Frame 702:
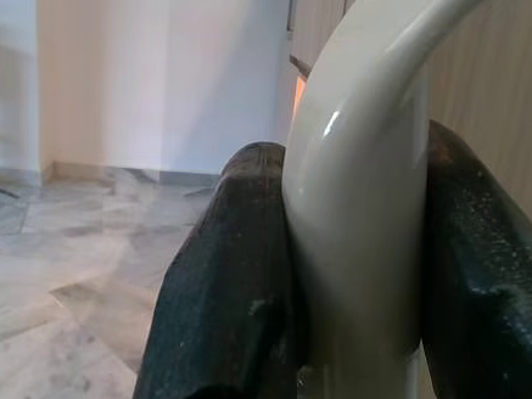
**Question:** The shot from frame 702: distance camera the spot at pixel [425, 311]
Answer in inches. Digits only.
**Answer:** 2.7

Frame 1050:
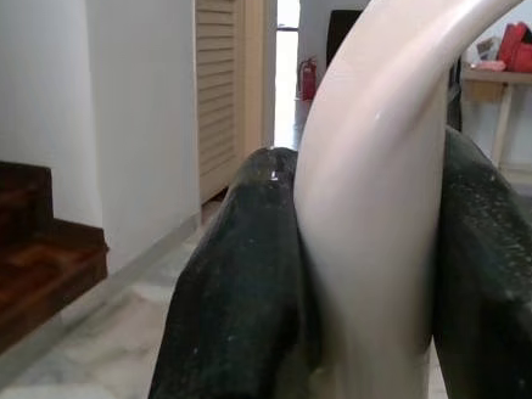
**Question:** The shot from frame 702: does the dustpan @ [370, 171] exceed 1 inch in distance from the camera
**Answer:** Yep

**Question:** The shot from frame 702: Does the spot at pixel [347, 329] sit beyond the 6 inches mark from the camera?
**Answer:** Nope

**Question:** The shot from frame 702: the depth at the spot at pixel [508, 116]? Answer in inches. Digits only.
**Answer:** 19.5

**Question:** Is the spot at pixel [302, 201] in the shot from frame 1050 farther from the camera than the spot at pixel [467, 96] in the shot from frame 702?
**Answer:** Nope

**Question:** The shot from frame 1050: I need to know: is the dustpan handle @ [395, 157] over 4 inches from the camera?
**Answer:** Nope

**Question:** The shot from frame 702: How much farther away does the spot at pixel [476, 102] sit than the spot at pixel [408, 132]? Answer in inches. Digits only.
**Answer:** 16.9

